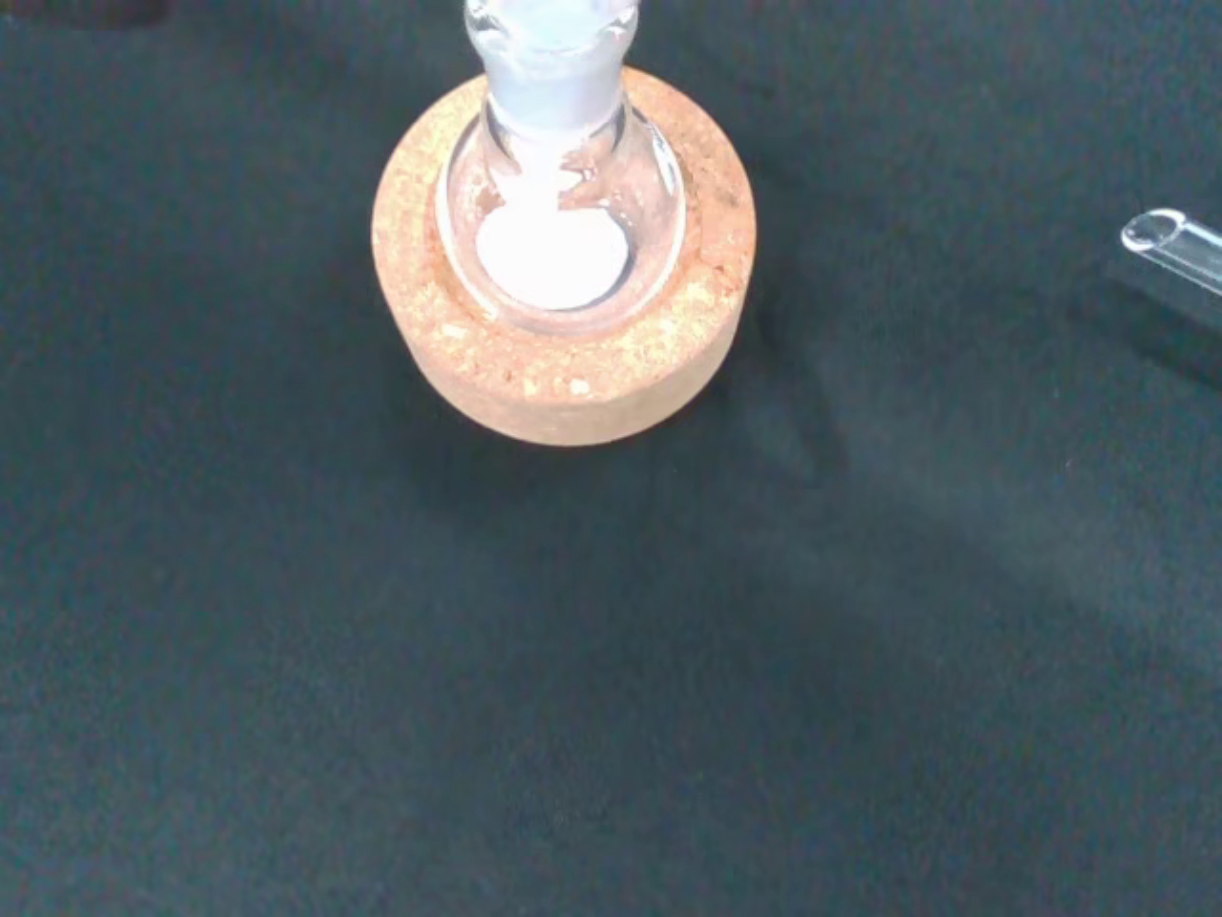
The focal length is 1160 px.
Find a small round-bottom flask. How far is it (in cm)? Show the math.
Pixel: (562, 211)
Edges: (445, 167), (678, 167)
Span in the image = 678 - 445 = 233 px
Physical span ≈ 4.7 cm
Depth = focal length * physical span / span in the image = 1160 * 4.7 / 233 = 23.4 cm
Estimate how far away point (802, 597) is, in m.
0.246
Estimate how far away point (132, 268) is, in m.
0.266
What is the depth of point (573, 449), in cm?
25.5
